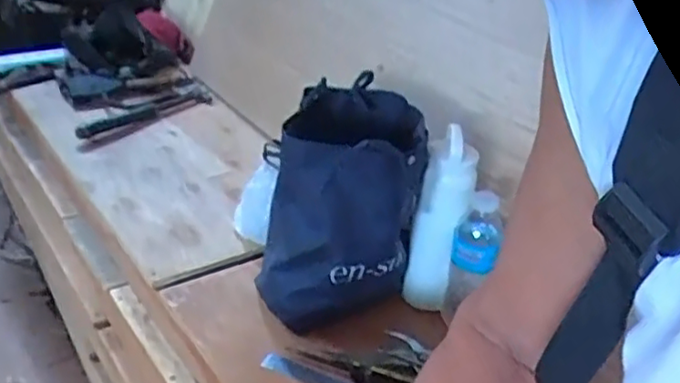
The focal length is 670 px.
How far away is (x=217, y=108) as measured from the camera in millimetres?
1331

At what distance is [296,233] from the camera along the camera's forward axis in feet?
2.450

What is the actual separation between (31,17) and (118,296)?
1.284 meters

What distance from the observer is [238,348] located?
2.457 ft

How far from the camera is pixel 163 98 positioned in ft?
4.285

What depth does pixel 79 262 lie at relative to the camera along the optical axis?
1.000 m

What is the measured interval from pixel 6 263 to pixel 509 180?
1.043m

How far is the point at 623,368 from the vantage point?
0.308 meters

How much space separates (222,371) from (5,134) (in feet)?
2.739

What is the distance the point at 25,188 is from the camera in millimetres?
1184

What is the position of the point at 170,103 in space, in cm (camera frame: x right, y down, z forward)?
(-33.0, -17.2, 129.9)

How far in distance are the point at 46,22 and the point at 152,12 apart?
1.882 feet

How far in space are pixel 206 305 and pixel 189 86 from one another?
0.680 meters

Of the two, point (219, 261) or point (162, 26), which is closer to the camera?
point (219, 261)

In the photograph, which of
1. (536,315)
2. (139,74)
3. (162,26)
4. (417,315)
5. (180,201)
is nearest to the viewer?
(536,315)

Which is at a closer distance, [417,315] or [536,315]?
[536,315]

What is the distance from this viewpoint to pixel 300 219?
737mm

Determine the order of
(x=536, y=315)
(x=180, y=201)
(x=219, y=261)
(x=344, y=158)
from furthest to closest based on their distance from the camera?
(x=180, y=201)
(x=219, y=261)
(x=344, y=158)
(x=536, y=315)

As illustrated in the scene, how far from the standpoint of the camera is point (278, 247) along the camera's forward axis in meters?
0.770

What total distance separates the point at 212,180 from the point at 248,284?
0.992ft

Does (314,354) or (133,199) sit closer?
(314,354)

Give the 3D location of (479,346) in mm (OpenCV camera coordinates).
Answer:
(88, 97, 416)

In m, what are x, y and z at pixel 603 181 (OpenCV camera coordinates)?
(0.110, -0.004, 0.278)
